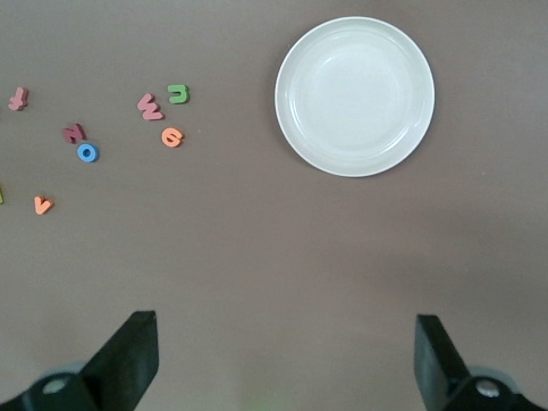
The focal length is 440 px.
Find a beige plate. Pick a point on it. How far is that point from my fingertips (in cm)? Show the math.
Where the fingertips would meet: pixel (290, 324), depth ≈ 16.4 cm
Beige plate: pixel (355, 94), depth ≈ 56.6 cm
Forward = object depth - fingertip depth = 56.6 - 16.4 = 40.2 cm
Right of the fingertips ≈ 5.7 cm
Down from the fingertips ≈ -14.9 cm
Distance = √(forward² + right² + down²) = √(40.2² + 5.7² + (-14.9)²) = 43.2 cm
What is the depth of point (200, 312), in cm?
64.7
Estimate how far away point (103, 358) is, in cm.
11.8
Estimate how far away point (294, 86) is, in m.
0.559
